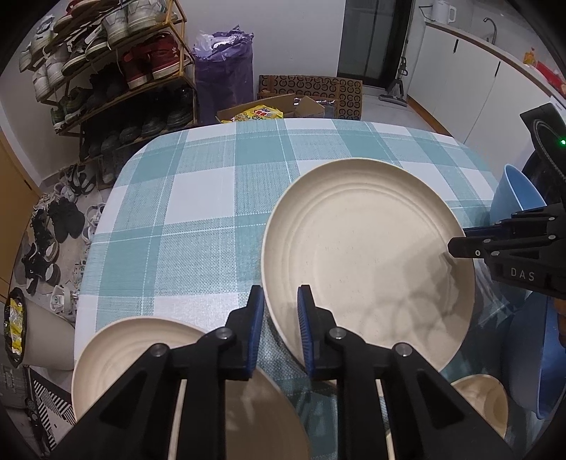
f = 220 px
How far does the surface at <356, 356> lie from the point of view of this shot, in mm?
The depth is 63 millimetres.

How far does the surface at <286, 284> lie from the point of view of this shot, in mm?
The depth is 150 millimetres.

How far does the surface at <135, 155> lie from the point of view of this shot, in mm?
The depth is 268 millimetres.

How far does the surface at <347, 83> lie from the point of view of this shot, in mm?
The depth is 802 millimetres.

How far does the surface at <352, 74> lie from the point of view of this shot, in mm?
The depth is 1313 millimetres.

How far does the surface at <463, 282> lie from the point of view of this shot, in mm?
The depth is 145 millimetres.

